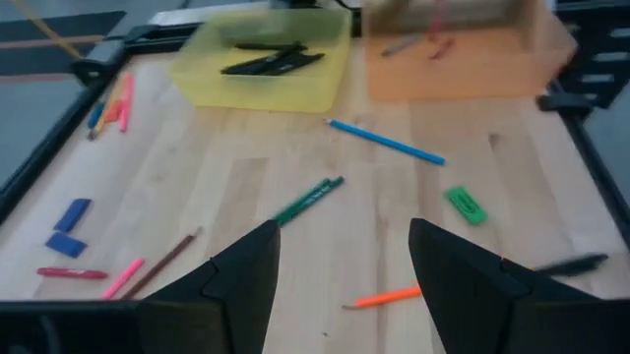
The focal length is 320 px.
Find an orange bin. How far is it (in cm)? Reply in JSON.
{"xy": [499, 74], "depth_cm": 40.7}
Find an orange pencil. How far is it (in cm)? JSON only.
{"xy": [411, 291], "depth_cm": 29.6}
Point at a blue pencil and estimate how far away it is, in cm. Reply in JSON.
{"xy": [414, 151], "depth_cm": 39.3}
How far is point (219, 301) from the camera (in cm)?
5.7
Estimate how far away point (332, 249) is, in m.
0.336
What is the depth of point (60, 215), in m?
0.415
